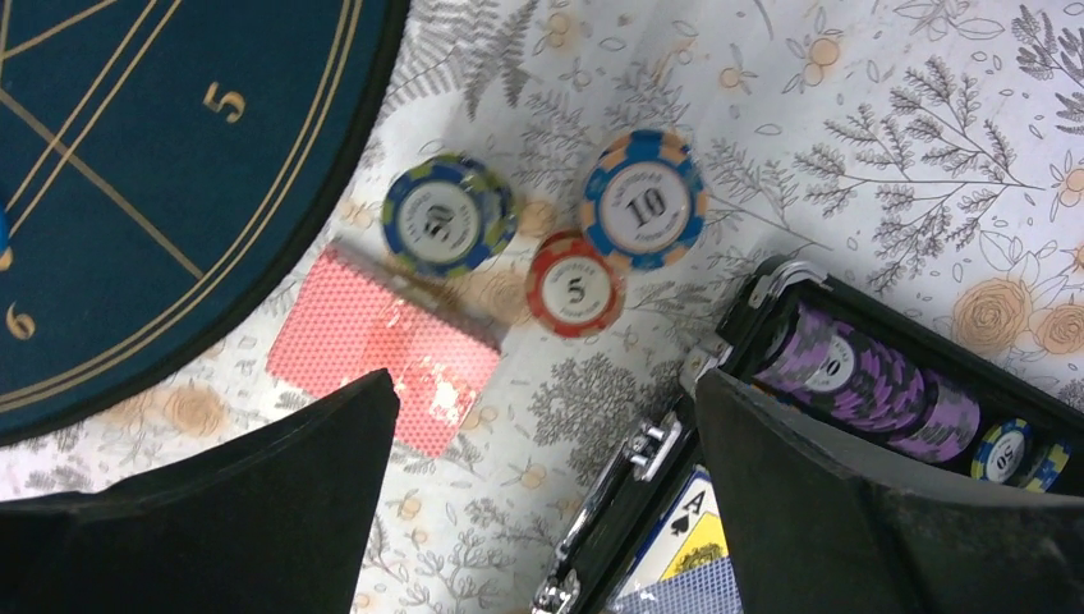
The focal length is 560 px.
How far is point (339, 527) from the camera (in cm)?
11.0
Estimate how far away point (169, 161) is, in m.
0.243
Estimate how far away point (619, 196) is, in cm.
17.3
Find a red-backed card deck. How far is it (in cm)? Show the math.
Pixel: (359, 331)
Endpoints: (296, 306), (475, 398)
Apparent span = √((475 − 296)² + (398 − 306)²) = 201 px
Real span ≈ 9.0 cm
Depth = focal length × real span / apparent span = 560 × 9.0 / 201 = 25.1 cm
